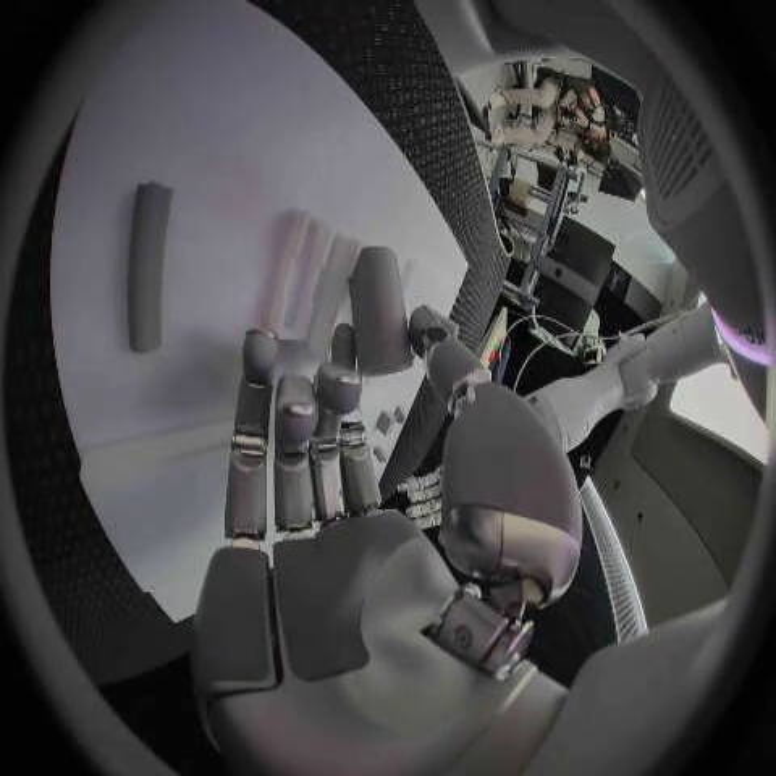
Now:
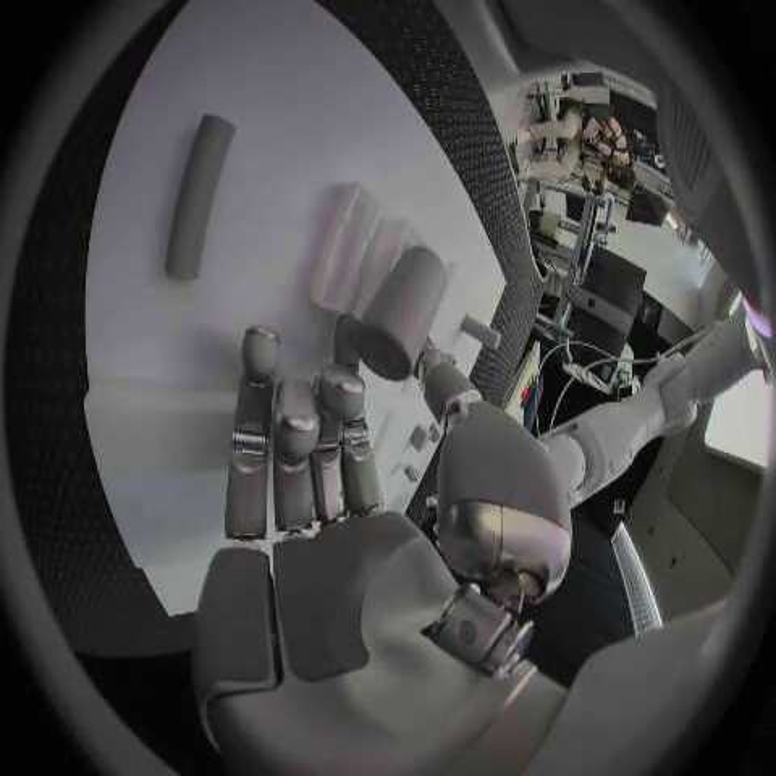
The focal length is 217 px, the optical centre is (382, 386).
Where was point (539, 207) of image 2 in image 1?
[509, 175]
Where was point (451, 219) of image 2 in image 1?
[409, 217]
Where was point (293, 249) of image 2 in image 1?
[249, 286]
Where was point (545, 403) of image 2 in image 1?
[514, 365]
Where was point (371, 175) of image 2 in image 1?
[322, 193]
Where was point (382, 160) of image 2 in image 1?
[333, 175]
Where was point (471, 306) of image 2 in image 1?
[431, 297]
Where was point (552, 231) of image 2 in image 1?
[522, 199]
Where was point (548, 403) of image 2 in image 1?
[517, 365]
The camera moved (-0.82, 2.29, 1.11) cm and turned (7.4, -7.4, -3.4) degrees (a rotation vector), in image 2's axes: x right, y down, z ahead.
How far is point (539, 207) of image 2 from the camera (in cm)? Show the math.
Match in image 1: (509, 175)
Lens distortion: too large to triangulate
Estimated depth: about 87.6 cm
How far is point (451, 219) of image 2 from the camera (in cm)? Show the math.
Match in image 1: (409, 217)
Lens distortion: too large to triangulate
Estimated depth: about 15.3 cm
